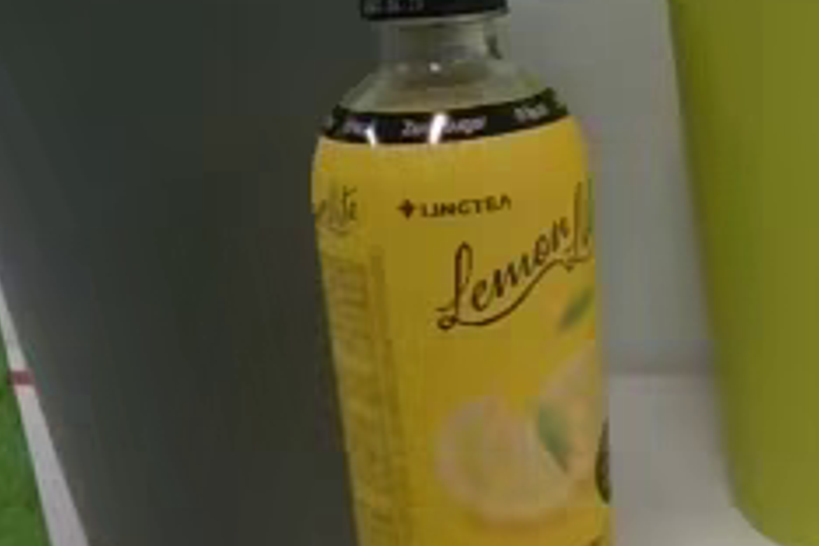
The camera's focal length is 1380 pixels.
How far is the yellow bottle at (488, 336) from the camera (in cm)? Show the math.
Physical size ~ 6.0 cm
Opposite edges: (332, 346), (598, 329)
Apparent size = sqrt((598 - 332)**2 + (346 - 329)**2) = 267 px
Distance from the camera = focal length * physical size / apparent size = 1380 * 6.0 / 267 = 31.0 cm
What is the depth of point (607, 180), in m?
0.595
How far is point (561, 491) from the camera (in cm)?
31.7
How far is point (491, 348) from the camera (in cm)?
29.7
